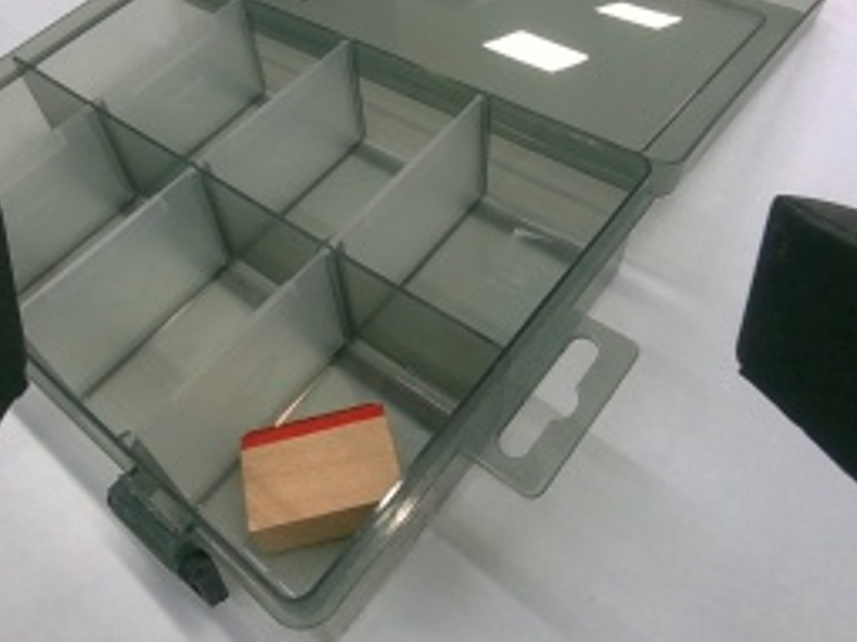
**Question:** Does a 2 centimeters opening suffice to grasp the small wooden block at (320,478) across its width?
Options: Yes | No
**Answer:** No

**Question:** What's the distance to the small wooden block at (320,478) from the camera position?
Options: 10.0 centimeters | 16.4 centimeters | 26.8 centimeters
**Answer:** 16.4 centimeters

